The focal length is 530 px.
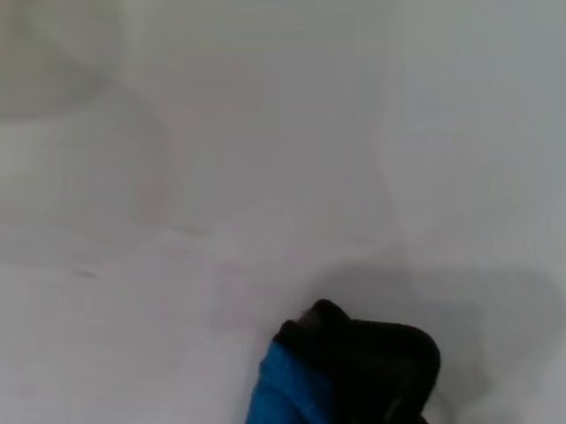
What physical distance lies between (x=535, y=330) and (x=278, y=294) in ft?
0.389

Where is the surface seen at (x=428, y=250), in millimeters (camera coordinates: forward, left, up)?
(232, -60, -16)

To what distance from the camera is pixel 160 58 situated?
0.719 ft

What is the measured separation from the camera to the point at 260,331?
207 millimetres

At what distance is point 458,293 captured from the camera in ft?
0.763

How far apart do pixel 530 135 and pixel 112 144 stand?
190 mm

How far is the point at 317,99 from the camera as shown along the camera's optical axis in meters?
0.234

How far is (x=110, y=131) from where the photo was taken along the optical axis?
0.680ft

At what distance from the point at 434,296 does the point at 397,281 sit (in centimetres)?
1.8

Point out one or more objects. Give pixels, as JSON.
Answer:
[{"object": "rag", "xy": [292, 392]}]

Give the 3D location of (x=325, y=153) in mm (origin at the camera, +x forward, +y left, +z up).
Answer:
(230, -15, 26)

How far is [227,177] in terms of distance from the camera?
0.216m

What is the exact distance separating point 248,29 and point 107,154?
81 mm

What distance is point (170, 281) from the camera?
201mm

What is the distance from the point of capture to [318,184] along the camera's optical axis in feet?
0.741
